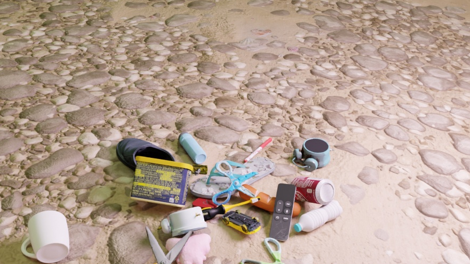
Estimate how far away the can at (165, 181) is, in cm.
119.8
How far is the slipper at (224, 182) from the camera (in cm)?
128.4
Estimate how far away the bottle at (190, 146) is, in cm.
138.9
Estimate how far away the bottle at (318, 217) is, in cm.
118.3
